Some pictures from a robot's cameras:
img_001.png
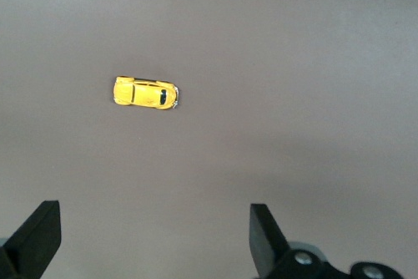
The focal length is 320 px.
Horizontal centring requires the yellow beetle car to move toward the right.
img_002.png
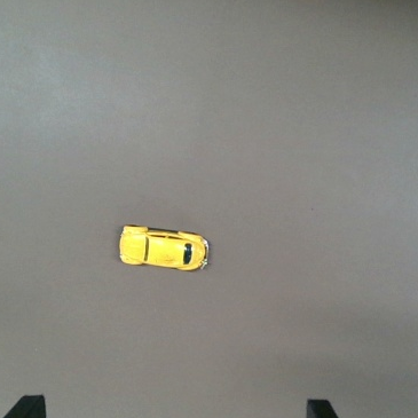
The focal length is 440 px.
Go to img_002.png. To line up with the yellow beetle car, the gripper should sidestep left.
